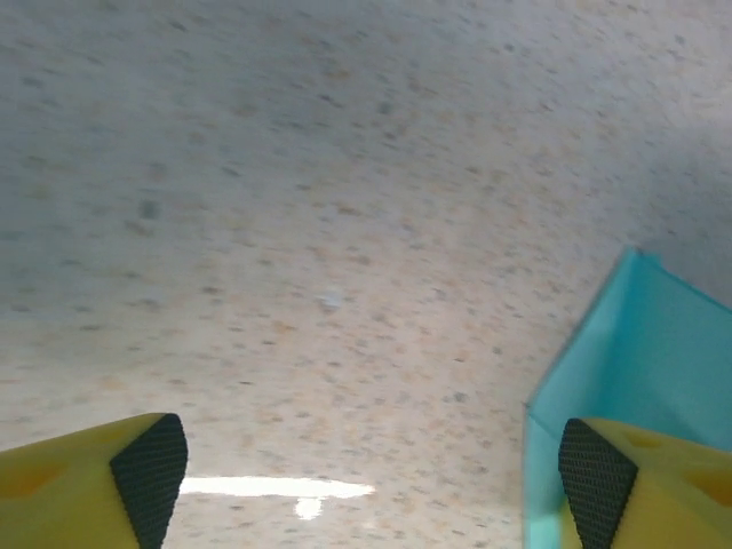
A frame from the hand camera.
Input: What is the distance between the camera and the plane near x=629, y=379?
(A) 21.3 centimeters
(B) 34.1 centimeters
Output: (A)
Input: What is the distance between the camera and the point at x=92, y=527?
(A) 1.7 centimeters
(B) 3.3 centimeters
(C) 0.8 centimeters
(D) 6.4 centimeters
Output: (D)
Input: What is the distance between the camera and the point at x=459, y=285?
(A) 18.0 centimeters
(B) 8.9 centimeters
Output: (A)
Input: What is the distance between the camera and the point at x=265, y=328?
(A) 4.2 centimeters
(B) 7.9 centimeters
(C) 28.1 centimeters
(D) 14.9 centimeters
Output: (D)
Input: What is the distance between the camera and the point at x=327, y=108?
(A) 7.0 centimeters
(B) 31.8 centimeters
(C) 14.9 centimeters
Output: (C)
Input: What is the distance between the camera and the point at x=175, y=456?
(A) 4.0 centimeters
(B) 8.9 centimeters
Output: (B)
